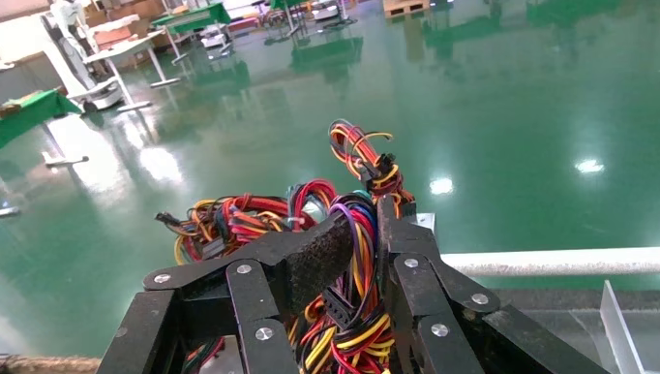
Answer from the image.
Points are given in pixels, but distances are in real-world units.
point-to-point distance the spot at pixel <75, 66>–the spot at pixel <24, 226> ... 11.4 feet
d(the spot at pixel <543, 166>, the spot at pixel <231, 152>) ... 7.8 feet
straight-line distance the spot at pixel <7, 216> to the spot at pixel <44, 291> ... 5.1 feet
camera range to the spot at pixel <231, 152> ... 11.6 feet
